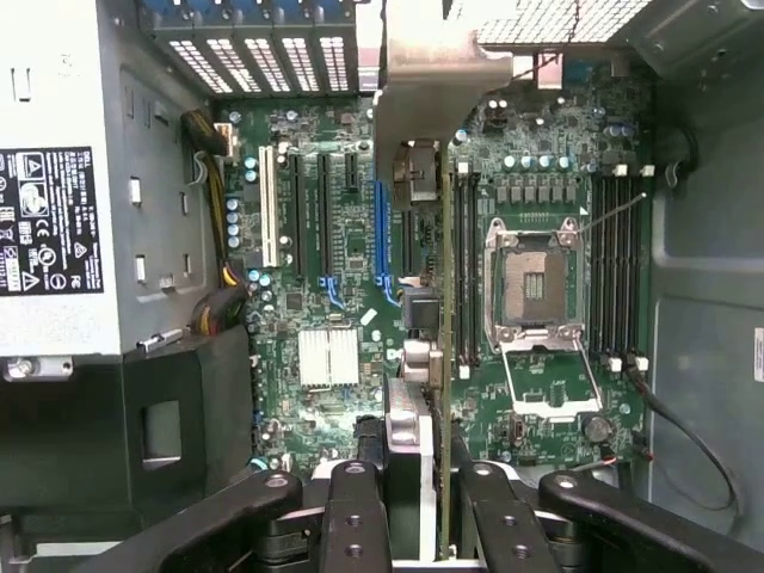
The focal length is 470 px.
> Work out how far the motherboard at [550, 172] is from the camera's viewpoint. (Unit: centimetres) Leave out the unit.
35.2
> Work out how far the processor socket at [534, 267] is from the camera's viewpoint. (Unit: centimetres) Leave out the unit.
35.5
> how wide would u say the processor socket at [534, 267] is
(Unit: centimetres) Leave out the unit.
7.7
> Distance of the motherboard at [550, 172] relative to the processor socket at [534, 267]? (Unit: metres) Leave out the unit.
0.073
